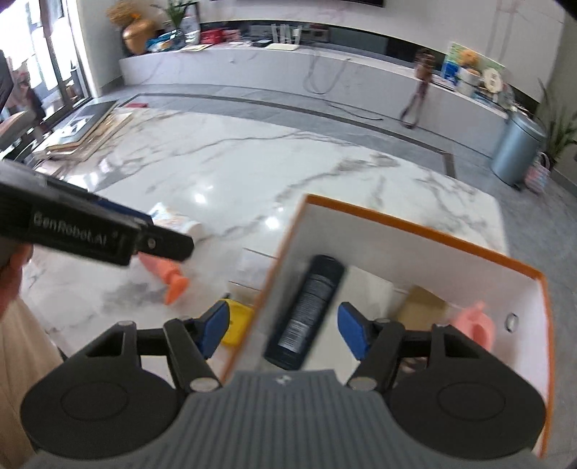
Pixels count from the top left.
How much farther off is the surface at (189,165) than the surface at (489,325)? I need it in cm.
Answer: 25.7
Can you tell how far the surface at (166,295) is from the camera? I need it in cm.
Answer: 29.2
From the camera, how far is the surface at (196,293)? I need it in cm.
Answer: 31.9
distance from camera to the surface at (307,322)? I need it in cm.
Answer: 26.5
From the camera, how far is the surface at (132,264)? I need it in cm.
Answer: 33.9
Any idea how far the surface at (196,293) is from the surface at (307,322)? I need it in cm.
Answer: 14.4
